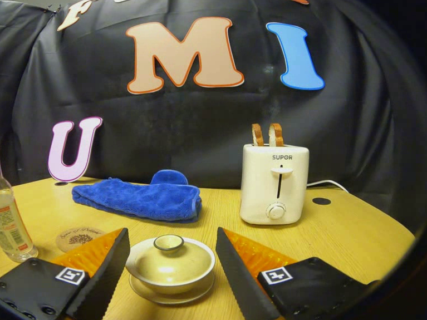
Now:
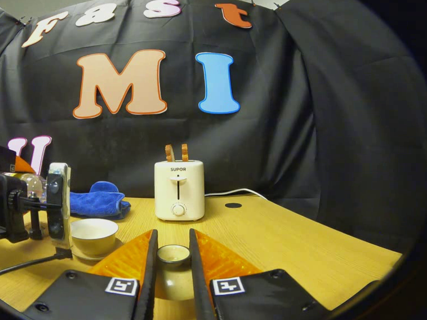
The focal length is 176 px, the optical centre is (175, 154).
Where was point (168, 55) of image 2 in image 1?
[235, 23]
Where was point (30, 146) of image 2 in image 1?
[78, 130]
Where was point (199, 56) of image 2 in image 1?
[269, 26]
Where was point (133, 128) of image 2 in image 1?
[204, 104]
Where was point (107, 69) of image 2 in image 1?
[164, 37]
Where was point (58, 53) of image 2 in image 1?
[101, 28]
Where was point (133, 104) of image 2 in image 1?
[203, 76]
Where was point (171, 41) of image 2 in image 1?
[233, 10]
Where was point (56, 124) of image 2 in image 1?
[108, 103]
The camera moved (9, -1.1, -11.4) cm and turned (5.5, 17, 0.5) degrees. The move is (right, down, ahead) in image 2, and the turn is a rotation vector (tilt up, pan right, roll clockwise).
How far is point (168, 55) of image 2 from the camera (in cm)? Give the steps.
Same point in image 1: (235, 23)
Lens distortion: too large to triangulate
Estimated depth ≈ 62.1 cm
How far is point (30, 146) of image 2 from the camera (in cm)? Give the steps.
Same point in image 1: (78, 130)
Lens distortion: too large to triangulate
Estimated depth ≈ 65.9 cm
